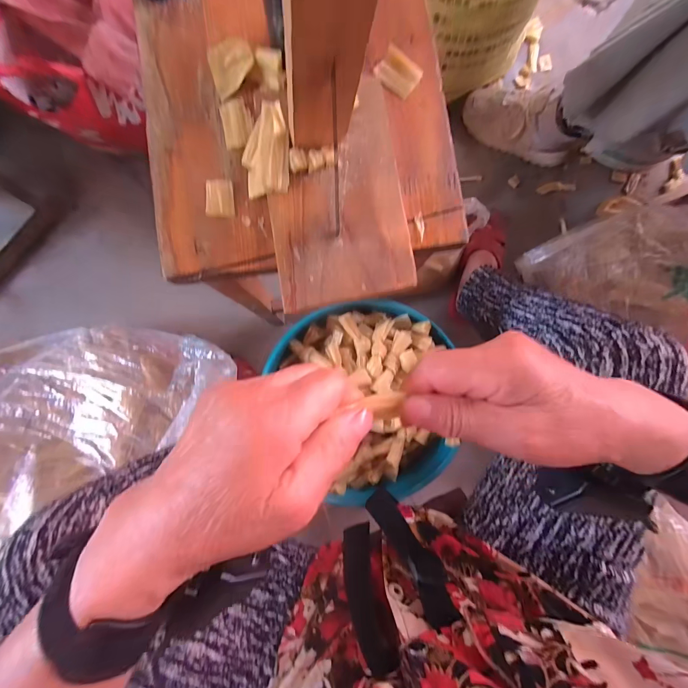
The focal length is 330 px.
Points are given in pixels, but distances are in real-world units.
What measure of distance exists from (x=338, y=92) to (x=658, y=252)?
644mm

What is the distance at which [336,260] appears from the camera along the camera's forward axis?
0.806ft

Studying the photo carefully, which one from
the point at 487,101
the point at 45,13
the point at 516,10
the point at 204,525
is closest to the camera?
the point at 204,525

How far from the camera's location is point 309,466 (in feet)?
0.488

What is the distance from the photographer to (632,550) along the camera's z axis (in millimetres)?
298

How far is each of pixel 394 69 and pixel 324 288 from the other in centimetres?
18.7

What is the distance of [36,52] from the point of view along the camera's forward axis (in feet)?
1.513

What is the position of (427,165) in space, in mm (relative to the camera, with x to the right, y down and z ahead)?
(67, -143, 266)

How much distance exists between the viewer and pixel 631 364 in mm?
289

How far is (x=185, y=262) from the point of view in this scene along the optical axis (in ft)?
0.818

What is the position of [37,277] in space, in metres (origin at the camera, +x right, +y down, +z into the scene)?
(-0.602, -0.130, 0.651)

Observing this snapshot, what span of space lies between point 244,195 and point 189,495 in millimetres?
214

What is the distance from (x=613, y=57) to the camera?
41.8cm

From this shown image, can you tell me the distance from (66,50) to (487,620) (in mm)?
822

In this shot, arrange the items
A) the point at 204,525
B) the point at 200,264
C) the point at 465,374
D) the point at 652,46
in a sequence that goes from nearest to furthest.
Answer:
1. the point at 204,525
2. the point at 465,374
3. the point at 200,264
4. the point at 652,46

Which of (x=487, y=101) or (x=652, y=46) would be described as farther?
(x=487, y=101)

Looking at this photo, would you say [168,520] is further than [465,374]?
No

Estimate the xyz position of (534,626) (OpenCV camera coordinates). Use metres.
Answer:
(0.129, 0.192, 0.225)

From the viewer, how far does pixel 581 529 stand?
29.9cm

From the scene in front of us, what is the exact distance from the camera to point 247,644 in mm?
286

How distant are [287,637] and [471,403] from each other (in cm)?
28.3

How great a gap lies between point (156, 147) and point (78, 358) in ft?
1.403

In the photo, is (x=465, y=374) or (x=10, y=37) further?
(x=10, y=37)
